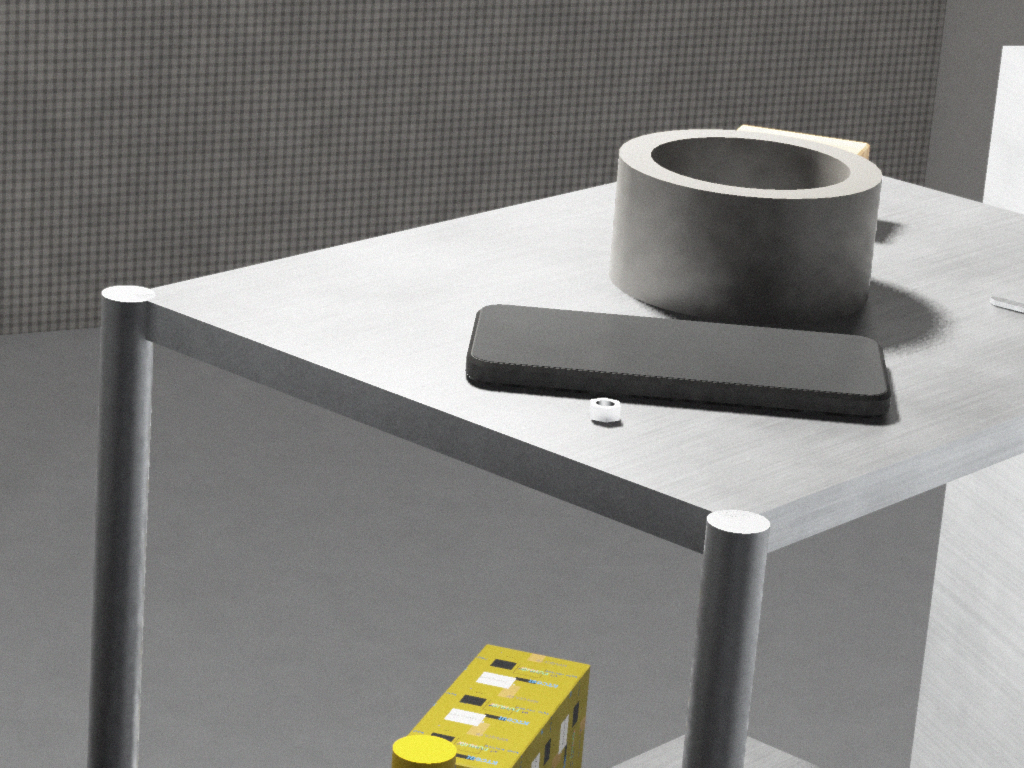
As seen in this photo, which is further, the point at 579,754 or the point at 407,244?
the point at 579,754

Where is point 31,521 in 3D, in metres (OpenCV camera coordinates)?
(-0.679, 0.194, 4.246)

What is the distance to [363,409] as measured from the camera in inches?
39.96

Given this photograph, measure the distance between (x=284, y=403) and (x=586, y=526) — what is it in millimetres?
650

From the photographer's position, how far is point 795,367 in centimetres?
103.5

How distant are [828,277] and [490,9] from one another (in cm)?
417.5

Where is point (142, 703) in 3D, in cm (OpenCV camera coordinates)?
(-45.6, 39.5, 371.1)

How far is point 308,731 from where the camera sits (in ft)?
12.043

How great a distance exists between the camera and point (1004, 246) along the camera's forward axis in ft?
4.045

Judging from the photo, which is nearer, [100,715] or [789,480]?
[789,480]

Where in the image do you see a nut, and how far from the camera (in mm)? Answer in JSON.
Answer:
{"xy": [604, 410], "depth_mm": 989}

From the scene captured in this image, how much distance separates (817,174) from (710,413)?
0.189m

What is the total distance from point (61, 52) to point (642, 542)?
1.325m

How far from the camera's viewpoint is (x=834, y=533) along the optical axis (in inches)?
174.56

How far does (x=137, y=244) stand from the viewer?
5.074 metres

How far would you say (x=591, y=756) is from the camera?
3.663 meters

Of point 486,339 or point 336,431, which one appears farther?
point 336,431

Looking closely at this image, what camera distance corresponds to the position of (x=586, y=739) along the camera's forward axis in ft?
12.163
